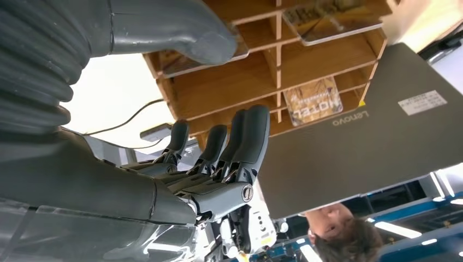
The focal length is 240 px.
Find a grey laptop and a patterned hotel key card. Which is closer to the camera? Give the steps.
Grey laptop: pixel (355, 148), depth ≈ 36.2 cm
Patterned hotel key card: pixel (313, 101), depth ≈ 23.7 cm
Compare the depths: 23.7 < 36.2
Closer: patterned hotel key card
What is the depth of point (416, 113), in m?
0.37
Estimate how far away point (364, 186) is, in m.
0.33
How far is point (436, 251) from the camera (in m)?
3.47
